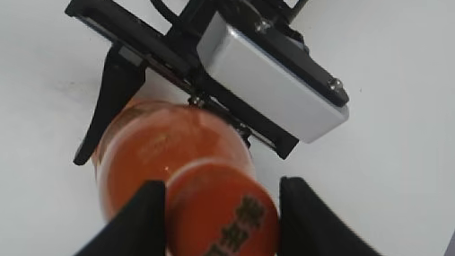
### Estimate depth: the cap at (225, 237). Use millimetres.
Roughly 110 mm.

